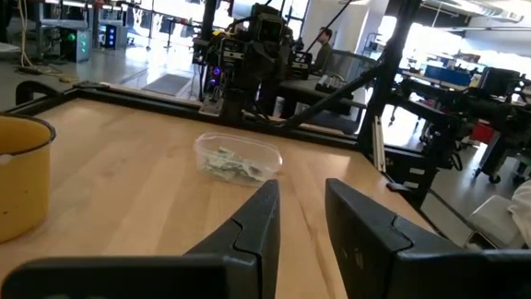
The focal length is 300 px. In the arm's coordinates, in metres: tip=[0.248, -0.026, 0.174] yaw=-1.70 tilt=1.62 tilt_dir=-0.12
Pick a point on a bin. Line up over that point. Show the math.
Bin: at (15, 137)
Where the gripper would land: below the image
Offset right in the image: about -0.268 m
Offset up in the image: about 0.200 m
Image right, in the arm's axes = (cos(yaw), sin(yaw)) = (cos(-1.70), sin(-1.70)) = (-0.129, -0.992)
Image up, in the arm's axes = (-sin(yaw), cos(yaw)) = (0.992, -0.129)
Move = offset right * image right + offset up * image up = -0.268 * (-0.129, -0.992) + 0.200 * (0.992, -0.129) = (0.233, 0.240) m
Target = tip + move = (0.248, -0.026) + (0.233, 0.240) = (0.481, 0.214) m
Length of the move = sqrt(0.233^2 + 0.240^2) = 0.334 m
Lined up before moving (within 0.02 m)? 0.334 >= 0.02, so no
